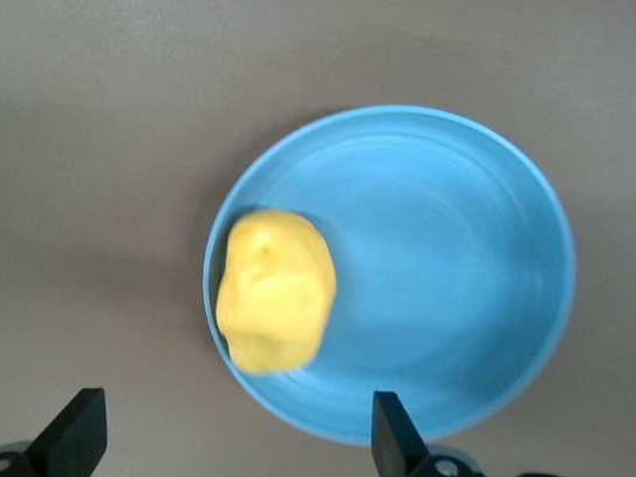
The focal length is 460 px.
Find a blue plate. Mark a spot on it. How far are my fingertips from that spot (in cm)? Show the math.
Where the fingertips would meet: at (243, 401), depth ≈ 16.4 cm
Blue plate: at (443, 225), depth ≈ 25.7 cm
Ahead = object depth - fingertip depth = 25.7 - 16.4 = 9.3 cm
Right of the fingertips ≈ 10.7 cm
Down from the fingertips ≈ -6.6 cm
Distance = √(ahead² + right² + down²) = √(9.3² + 10.7² + (-6.6)²) = 15.6 cm
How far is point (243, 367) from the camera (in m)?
0.250
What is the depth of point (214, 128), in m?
0.254
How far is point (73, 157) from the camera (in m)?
0.264
